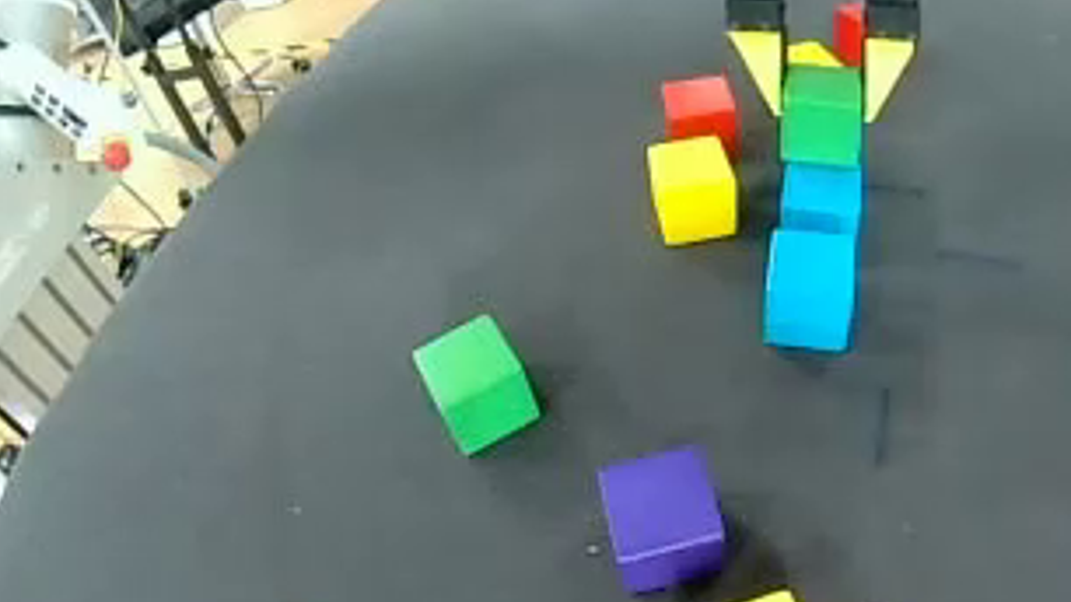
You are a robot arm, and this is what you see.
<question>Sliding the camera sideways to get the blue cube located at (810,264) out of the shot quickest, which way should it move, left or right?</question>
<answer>left</answer>
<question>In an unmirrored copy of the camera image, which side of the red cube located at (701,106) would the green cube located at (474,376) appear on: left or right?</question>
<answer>left</answer>
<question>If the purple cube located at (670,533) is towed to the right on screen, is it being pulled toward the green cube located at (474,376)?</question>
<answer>no</answer>
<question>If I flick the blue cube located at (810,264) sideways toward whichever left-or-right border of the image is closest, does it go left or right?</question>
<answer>right</answer>
